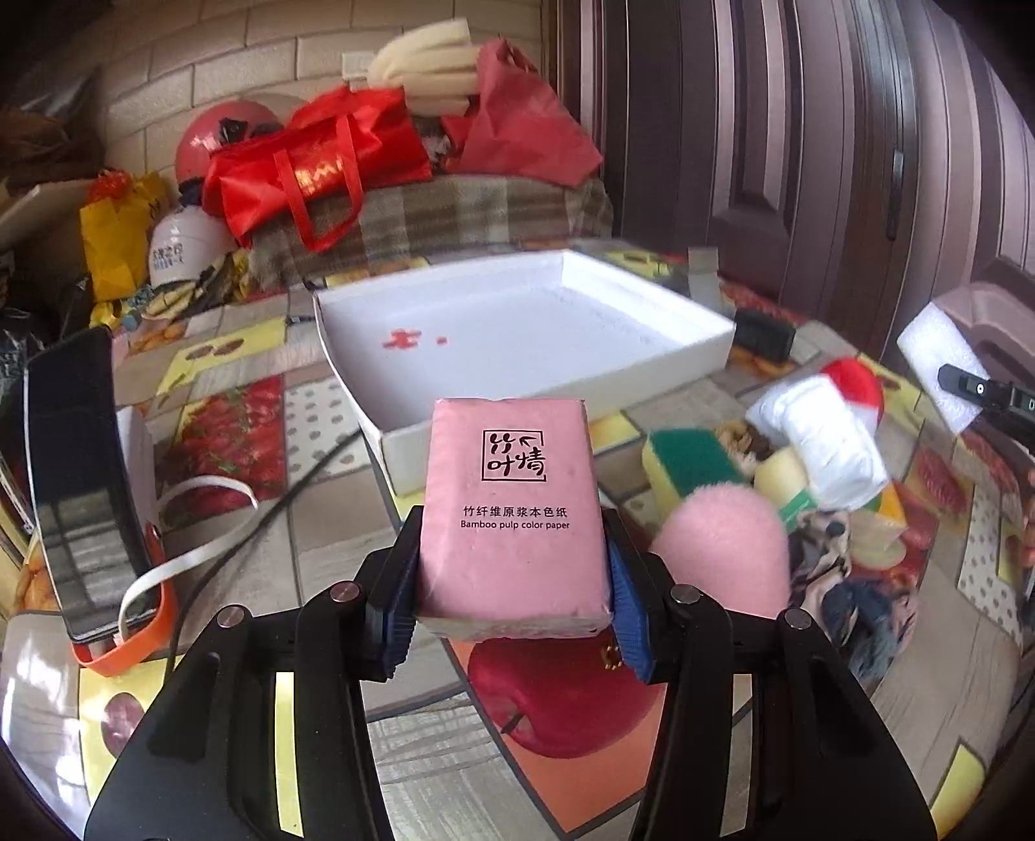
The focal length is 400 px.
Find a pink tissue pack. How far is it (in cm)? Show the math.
Position in the image: (512, 530)
Edges: (423, 520), (601, 520)
Span in pixels = 601 − 423 = 178 px
Physical span ≈ 4.6 cm
Depth = focal length × physical span ÷ span in pixels = 400 × 4.6 ÷ 178 = 10.3 cm
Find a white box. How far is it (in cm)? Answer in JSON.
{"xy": [544, 322], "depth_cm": 36.9}
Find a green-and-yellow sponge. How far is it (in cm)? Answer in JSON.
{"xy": [680, 459], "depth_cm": 18.1}
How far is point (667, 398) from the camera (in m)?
0.278
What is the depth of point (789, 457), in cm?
16.2
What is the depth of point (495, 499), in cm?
10.2
